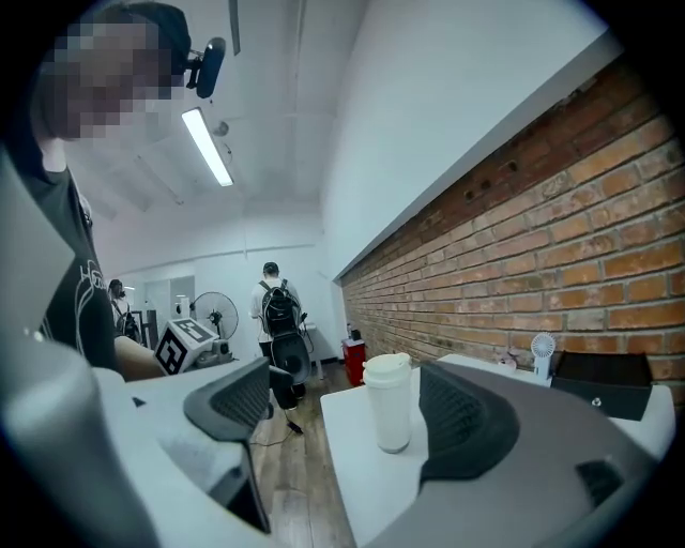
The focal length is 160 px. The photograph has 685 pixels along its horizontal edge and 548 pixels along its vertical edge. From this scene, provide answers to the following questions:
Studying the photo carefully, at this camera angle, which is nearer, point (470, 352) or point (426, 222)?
point (470, 352)

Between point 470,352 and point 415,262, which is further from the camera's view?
point 415,262

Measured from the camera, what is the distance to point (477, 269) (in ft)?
1.604

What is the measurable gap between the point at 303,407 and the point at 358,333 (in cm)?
104.1

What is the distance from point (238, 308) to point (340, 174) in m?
2.439

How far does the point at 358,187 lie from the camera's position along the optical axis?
1137 mm

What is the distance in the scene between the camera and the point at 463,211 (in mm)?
510

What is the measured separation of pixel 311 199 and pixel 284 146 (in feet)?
4.163

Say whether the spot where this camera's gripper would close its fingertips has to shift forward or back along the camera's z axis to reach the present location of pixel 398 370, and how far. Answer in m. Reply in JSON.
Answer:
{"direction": "forward", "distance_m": 0.130}

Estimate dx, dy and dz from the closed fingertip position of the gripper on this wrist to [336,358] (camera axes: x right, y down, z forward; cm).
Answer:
(-9.5, 128.4, 243.1)

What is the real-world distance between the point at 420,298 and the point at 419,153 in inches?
27.34

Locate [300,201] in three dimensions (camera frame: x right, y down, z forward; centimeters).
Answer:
(-82.6, -148.7, 290.7)

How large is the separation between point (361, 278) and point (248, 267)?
6.392ft

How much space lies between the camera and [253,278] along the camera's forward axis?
247.5 cm

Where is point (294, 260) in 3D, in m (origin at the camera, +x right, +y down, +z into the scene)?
(-0.818, -0.300, 2.683)

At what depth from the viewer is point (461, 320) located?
569mm

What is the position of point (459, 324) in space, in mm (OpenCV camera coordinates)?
(493, 197, 579)

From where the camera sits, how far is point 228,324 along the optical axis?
219.3 centimetres

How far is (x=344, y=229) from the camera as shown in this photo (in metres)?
1.617

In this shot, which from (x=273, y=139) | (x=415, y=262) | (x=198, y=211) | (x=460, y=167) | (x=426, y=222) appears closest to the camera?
(x=460, y=167)

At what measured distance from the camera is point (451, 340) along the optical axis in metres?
0.623

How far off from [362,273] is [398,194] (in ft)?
3.455

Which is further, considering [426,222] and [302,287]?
[302,287]

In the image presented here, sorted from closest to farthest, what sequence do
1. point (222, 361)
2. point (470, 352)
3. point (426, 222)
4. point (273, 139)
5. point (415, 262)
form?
point (222, 361)
point (470, 352)
point (426, 222)
point (415, 262)
point (273, 139)

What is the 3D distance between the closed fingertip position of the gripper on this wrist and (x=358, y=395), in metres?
0.492

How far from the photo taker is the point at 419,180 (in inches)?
21.49

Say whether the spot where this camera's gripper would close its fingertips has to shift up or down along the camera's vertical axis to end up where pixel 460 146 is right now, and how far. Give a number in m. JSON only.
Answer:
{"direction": "up", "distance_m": 0.449}
